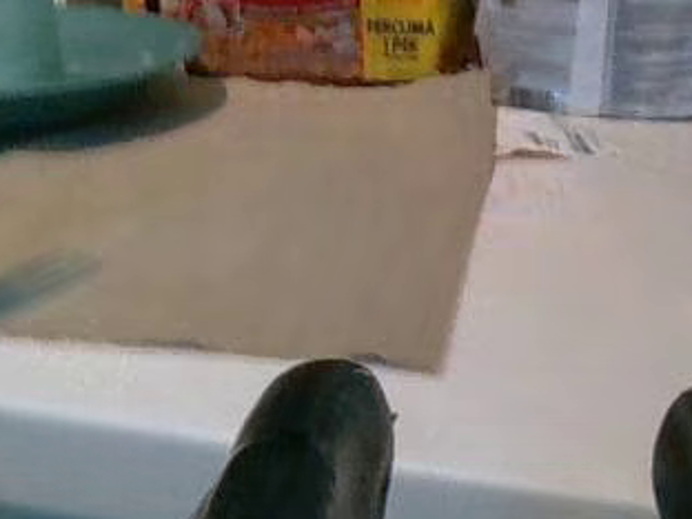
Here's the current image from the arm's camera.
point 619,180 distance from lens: 15.8 inches
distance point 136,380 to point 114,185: 6.4 inches
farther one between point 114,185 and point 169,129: point 169,129
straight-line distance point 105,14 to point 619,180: 12.9 inches
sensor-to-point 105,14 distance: 22.3 inches
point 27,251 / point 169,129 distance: 6.0 inches
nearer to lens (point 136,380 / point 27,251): point 136,380
